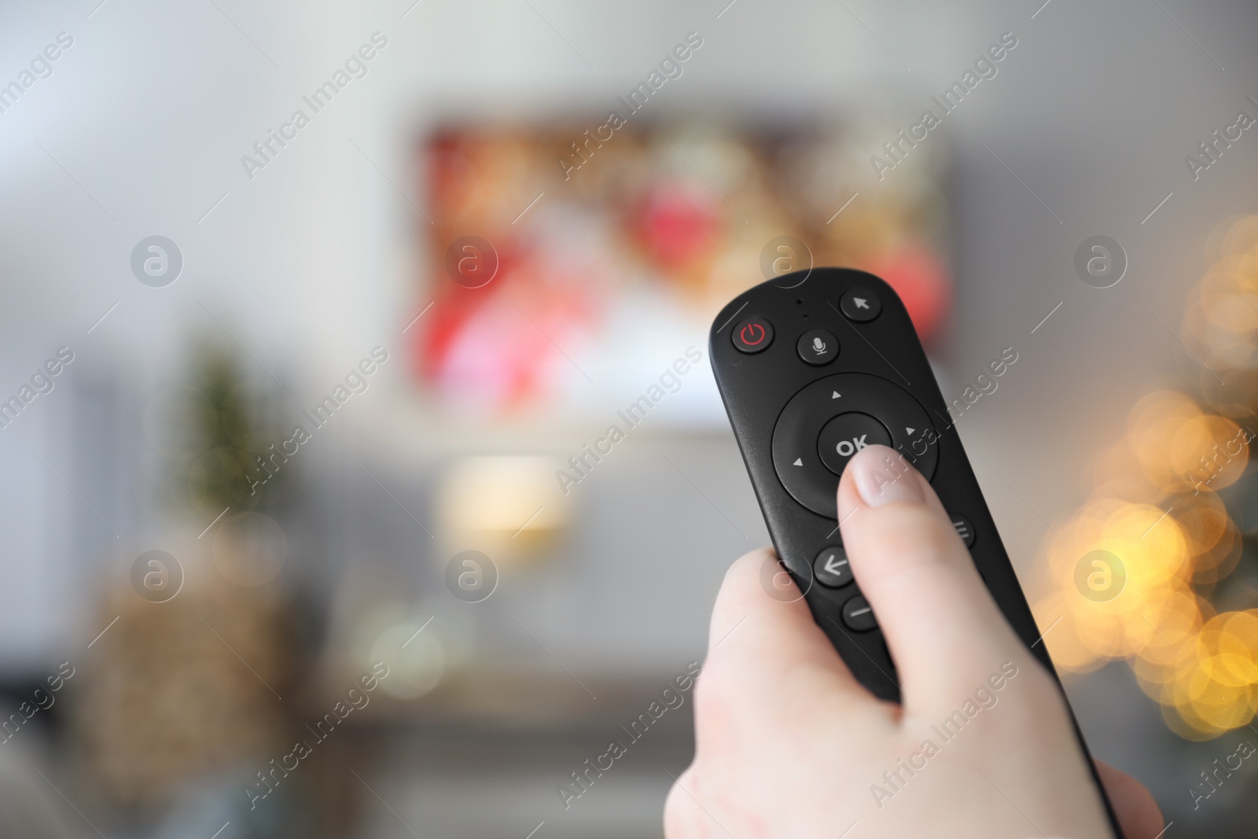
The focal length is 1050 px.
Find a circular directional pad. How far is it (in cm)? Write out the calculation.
Position in the image: (847, 433)
Edge pixels: (774, 458), (925, 409)
Apparent size = √((925 - 774)² + (458 - 409)²) = 159 px
Actual size ≈ 3.1 cm
Depth = focal length · actual size / apparent size = 1050 · 3.1 / 159 = 20.5 cm
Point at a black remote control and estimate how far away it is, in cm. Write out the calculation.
Position in the image: (834, 409)
Edge pixels: (779, 278), (1116, 832)
Apparent size = √((1116 - 779)² + (832 - 278)²) = 648 px
Actual size ≈ 12.6 cm
Depth = focal length · actual size / apparent size = 1050 · 12.6 / 648 = 20.4 cm
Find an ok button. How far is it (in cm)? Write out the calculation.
Position in the image: (849, 438)
Edge pixels: (818, 453), (880, 423)
Apparent size = √((880 - 818)² + (453 - 423)²) = 69 px
Actual size ≈ 1.3 cm
Depth = focal length · actual size / apparent size = 1050 · 1.3 / 69 = 19.8 cm
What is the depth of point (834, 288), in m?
0.220
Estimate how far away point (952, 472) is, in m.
0.198
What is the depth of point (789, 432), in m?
0.205
